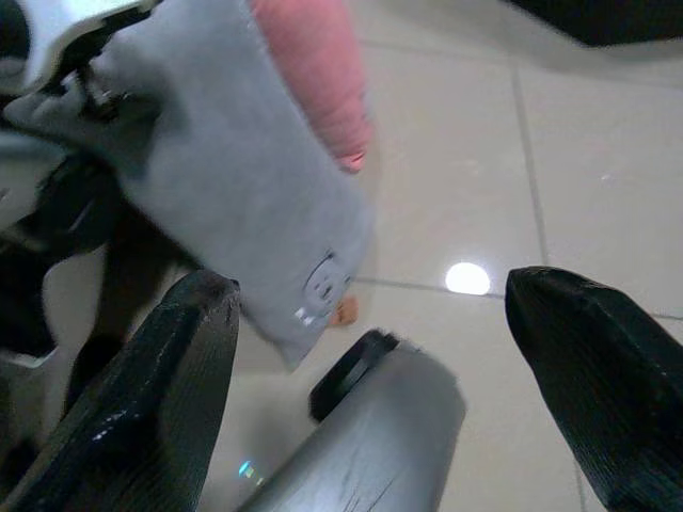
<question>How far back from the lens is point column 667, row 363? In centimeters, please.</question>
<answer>6.0 centimeters</answer>
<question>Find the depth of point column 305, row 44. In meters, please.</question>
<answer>0.494 meters</answer>
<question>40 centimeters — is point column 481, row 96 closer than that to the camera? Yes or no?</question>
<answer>No</answer>
